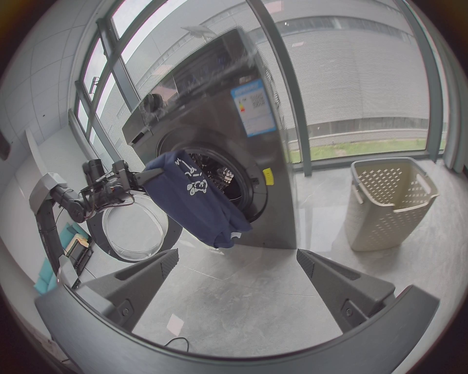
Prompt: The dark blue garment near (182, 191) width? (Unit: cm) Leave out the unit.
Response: 14.1

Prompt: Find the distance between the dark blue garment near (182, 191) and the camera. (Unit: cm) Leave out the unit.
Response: 28.9

